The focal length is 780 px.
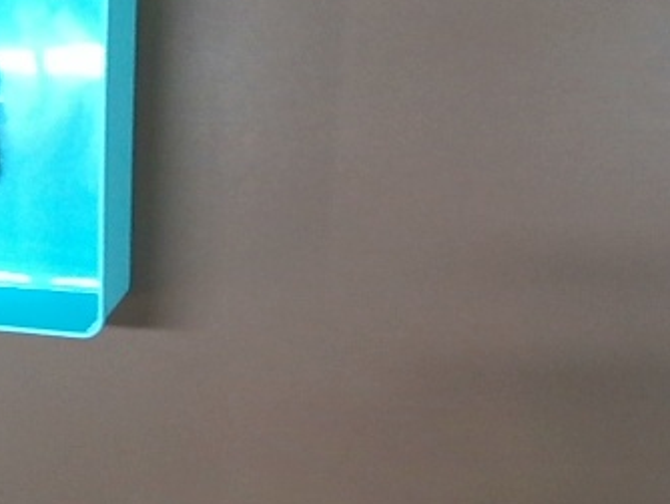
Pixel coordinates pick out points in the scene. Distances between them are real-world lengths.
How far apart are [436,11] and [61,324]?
0.37m

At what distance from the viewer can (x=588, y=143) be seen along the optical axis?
2.039 feet

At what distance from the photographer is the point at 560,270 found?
0.64 m

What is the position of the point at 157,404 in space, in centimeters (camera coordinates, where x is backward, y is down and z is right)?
(-65.7, 13.1, -15.2)

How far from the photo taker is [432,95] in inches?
24.37

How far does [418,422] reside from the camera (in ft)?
2.15

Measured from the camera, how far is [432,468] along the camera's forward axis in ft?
2.17

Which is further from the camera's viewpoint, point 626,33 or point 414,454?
point 414,454

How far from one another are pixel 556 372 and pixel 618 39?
0.27 metres

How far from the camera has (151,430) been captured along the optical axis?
2.168 feet

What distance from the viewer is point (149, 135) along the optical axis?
0.63 metres

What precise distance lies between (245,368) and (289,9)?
291 millimetres

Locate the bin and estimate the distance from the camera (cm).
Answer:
(117, 111), 57.6 cm

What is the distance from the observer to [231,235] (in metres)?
0.64

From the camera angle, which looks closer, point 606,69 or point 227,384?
point 606,69

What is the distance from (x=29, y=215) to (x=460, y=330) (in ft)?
1.21

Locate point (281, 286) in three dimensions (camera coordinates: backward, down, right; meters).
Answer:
(-0.642, 0.029, -0.044)
